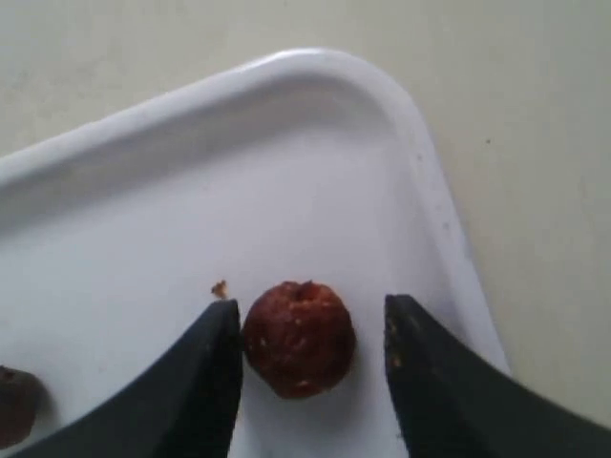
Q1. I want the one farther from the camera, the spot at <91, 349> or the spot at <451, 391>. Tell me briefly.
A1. The spot at <91, 349>, I'd say.

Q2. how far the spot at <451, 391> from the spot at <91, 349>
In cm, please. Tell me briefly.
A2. I get 11 cm.

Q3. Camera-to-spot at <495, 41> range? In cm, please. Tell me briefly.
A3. Approximately 12 cm.

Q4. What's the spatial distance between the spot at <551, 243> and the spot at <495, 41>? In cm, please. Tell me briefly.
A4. Roughly 5 cm in a straight line.

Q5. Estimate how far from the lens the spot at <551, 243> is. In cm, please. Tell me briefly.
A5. 12 cm.

